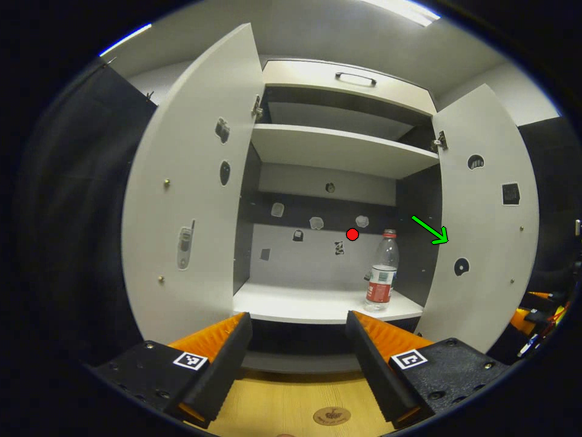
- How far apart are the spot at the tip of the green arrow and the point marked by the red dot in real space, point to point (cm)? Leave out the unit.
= 34.3
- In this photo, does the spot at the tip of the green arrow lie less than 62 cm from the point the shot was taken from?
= yes
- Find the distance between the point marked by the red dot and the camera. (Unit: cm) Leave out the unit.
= 65.3
